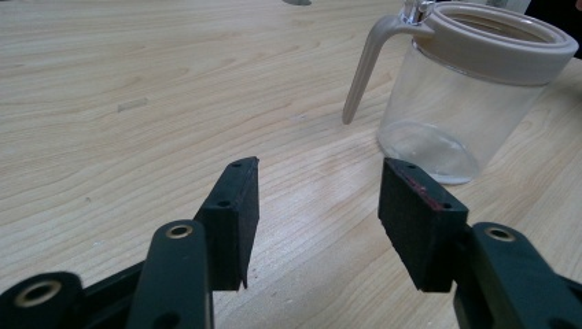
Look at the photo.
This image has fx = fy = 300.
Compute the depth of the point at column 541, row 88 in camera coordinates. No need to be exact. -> Roughly 16 centimetres from the viewpoint.
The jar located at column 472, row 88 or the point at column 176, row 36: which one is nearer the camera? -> Pretty sure it's the jar located at column 472, row 88.
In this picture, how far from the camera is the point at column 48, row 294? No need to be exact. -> Approximately 5 centimetres.
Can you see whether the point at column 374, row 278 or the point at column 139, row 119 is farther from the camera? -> The point at column 139, row 119, it's more distant.
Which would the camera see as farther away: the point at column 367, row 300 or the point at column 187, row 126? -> the point at column 187, row 126
